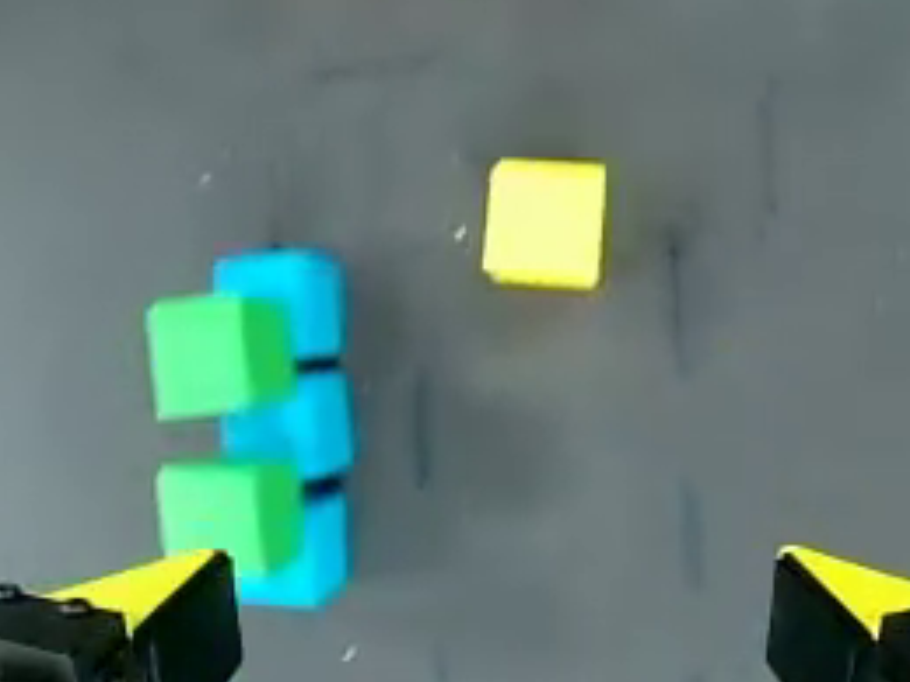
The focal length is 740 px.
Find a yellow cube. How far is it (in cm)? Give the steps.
Position in the image: (547, 222)
Endpoints: (542, 287), (549, 158)
Size in pixels = √((549 - 542)² + (287 - 158)²) = 129 px
Real size ≈ 3.6 cm
Distance from the camera = focal length · real size / size in pixels = 740 · 3.6 / 129 = 20.7 cm
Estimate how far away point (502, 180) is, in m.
0.203
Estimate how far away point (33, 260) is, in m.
0.250
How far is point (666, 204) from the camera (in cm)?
22.9
